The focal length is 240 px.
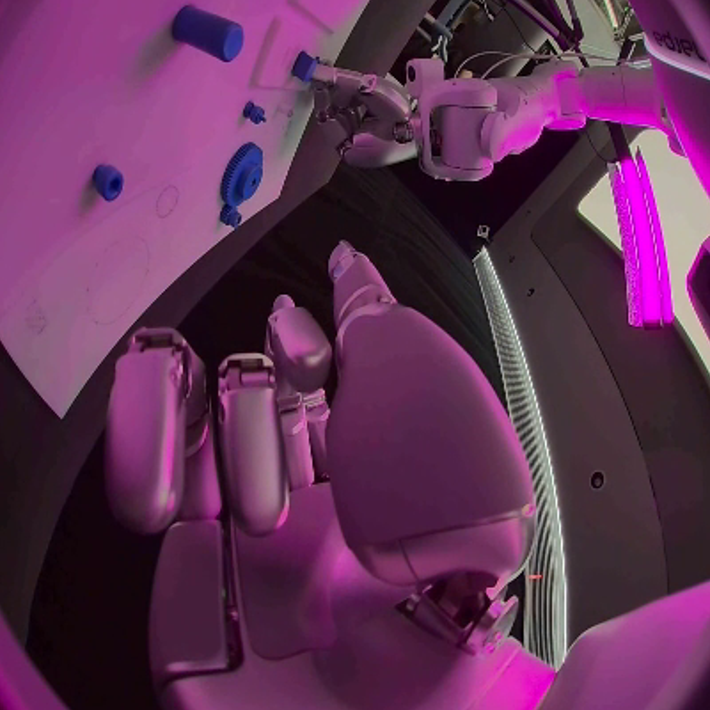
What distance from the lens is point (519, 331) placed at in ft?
6.754

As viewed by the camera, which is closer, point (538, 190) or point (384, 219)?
point (384, 219)

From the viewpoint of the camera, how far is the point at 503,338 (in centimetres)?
220.5

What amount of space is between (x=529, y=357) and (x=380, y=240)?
64.79 inches

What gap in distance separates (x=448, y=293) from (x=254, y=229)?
1.760 m

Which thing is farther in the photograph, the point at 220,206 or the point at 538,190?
the point at 538,190

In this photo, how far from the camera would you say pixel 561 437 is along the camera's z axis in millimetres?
1375

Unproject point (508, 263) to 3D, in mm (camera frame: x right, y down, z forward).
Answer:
(1811, -842, 2389)

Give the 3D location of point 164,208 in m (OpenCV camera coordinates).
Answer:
(-0.151, -0.091, 0.138)

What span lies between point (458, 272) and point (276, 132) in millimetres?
2372

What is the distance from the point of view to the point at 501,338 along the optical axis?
2220mm

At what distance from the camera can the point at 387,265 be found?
4.583ft

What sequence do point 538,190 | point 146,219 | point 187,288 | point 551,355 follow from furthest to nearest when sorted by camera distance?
point 538,190, point 551,355, point 187,288, point 146,219

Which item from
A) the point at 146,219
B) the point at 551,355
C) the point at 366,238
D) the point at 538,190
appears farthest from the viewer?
the point at 538,190

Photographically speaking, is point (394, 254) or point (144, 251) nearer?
point (144, 251)

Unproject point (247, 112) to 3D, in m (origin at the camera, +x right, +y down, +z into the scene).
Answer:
(-0.097, -0.175, 0.159)

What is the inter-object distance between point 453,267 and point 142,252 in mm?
2439

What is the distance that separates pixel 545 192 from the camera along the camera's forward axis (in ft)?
6.750

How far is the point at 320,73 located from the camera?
0.188 m

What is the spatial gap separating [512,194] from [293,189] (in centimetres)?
304.5

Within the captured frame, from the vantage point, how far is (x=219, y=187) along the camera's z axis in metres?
0.195

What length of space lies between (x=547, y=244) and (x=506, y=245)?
0.572 m

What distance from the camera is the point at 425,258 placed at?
181.3 cm
